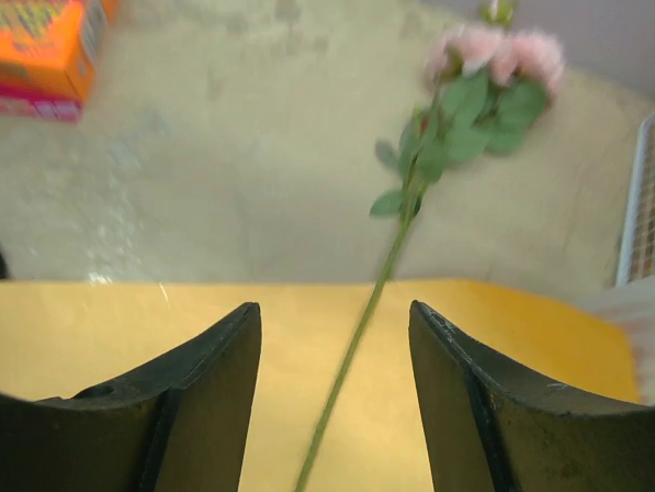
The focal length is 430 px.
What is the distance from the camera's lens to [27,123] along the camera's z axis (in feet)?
1.13

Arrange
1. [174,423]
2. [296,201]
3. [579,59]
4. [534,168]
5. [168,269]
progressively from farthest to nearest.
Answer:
1. [579,59]
2. [534,168]
3. [296,201]
4. [168,269]
5. [174,423]

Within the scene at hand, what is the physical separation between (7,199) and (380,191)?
0.28 m

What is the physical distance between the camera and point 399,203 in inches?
14.10

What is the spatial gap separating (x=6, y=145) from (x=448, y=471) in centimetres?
38.5

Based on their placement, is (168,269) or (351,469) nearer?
(351,469)

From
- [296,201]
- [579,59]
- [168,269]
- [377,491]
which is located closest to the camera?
[377,491]

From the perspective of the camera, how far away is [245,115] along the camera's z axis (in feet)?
1.21

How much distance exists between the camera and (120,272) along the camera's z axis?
0.31m

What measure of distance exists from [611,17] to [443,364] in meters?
0.43

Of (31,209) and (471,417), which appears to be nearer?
(471,417)

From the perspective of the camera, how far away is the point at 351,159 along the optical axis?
0.37 meters

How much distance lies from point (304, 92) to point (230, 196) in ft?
0.39

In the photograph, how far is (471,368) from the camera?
3.37 inches

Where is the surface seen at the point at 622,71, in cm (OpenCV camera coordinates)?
(29.5, -17.4, 42.3)

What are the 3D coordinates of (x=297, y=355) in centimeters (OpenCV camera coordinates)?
(-2.1, 7.8, 30.8)

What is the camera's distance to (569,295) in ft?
1.16

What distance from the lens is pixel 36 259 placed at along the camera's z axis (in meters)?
0.31

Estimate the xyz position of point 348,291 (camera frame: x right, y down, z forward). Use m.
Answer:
(0.016, 0.035, 0.328)

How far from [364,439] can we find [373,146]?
0.772 ft

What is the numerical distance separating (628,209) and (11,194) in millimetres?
513

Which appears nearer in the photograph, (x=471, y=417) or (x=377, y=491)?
(x=471, y=417)

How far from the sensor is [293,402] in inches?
11.68
